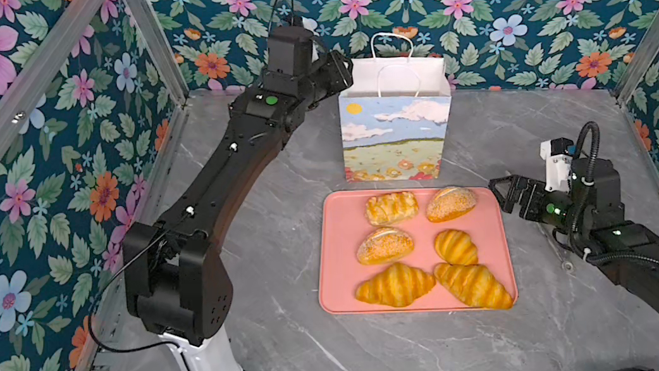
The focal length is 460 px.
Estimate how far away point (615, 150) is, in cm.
111.5
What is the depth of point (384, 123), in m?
0.909
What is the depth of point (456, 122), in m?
1.178
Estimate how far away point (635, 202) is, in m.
1.025
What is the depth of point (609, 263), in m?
0.616
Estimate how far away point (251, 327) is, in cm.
86.6
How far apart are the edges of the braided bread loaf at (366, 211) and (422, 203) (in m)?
0.120
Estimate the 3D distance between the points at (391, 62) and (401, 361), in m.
0.557
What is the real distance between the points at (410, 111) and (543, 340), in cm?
48.5
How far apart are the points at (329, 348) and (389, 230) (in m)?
0.243
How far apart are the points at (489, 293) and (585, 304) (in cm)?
19.7
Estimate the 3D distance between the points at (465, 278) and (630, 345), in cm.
31.6
